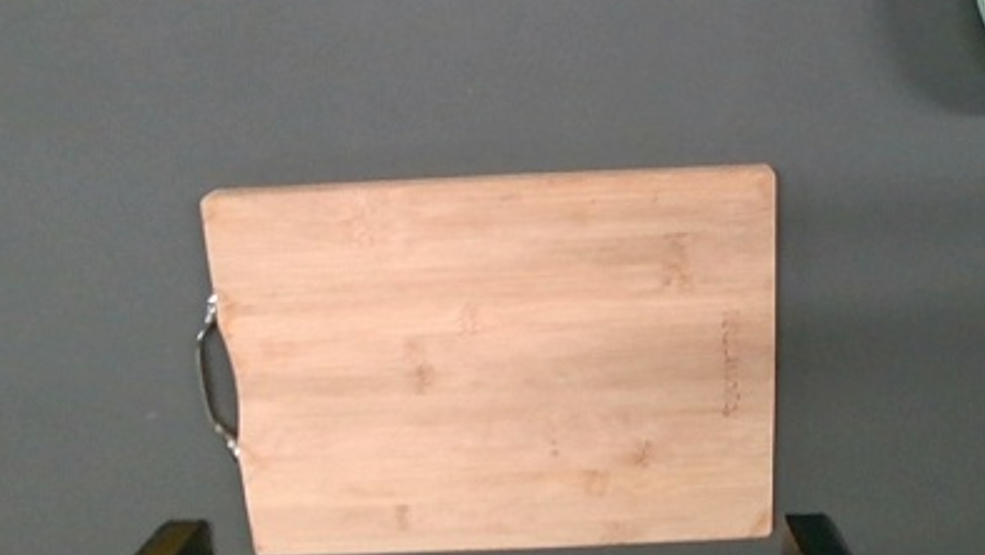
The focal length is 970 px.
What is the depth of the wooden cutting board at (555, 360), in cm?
58.4
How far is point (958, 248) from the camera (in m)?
0.577
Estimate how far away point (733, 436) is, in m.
0.596
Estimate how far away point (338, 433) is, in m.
0.595
